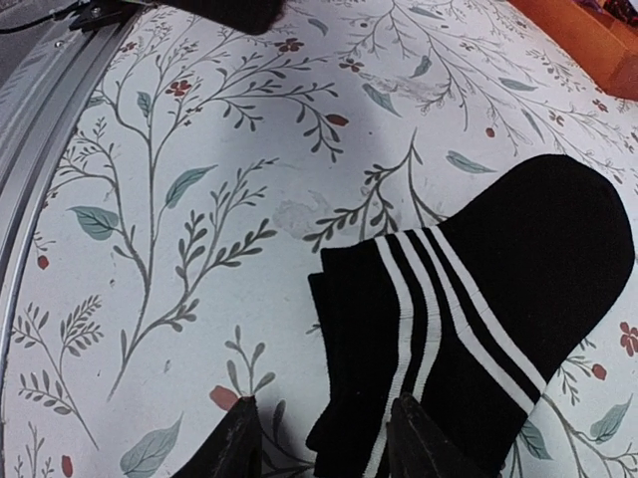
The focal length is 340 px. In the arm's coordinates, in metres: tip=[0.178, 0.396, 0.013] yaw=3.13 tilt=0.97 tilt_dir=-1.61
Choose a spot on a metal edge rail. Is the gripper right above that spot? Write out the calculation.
Metal edge rail: at (50, 129)
Where the gripper would land: (324, 410)
Gap right in the image ~ -0.170 m
Gap up in the image ~ 0.140 m
Image right, in the arm's axes = (cos(yaw), sin(yaw)) = (cos(3.13), sin(3.13)) = (-1.000, 0.012)
Image up, in the arm's axes = (-sin(yaw), cos(yaw)) = (-0.012, -1.000)
Move = gap right * image right + gap up * image up = -0.170 * (-1.000, 0.012) + 0.140 * (-0.012, -1.000) = (0.168, -0.142) m
Goal = tip + move = (0.178, 0.396) + (0.168, -0.142) = (0.346, 0.254) m
Length of the move = sqrt(0.168**2 + (-0.142)**2) = 0.220 m
Lined up (within 0.02 m)? 0.220 >= 0.02, so no
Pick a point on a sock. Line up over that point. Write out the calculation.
Sock: at (460, 314)
Where the gripper would land: (324, 410)
Gap right in the image ~ 0.048 m
Gap up in the image ~ 0.030 m
Image right, in the arm's axes = (cos(yaw), sin(yaw)) = (cos(3.13), sin(3.13)) = (-1.000, 0.012)
Image up, in the arm's axes = (-sin(yaw), cos(yaw)) = (-0.012, -1.000)
Move = gap right * image right + gap up * image up = 0.048 * (-1.000, 0.012) + 0.030 * (-0.012, -1.000) = (-0.048, -0.029) m
Goal = tip + move = (0.178, 0.396) + (-0.048, -0.029) = (0.130, 0.367) m
Length of the move = sqrt((-0.048)**2 + (-0.029)**2) = 0.056 m
Lined up already (within 0.02 m)? 0.056 >= 0.02, so no
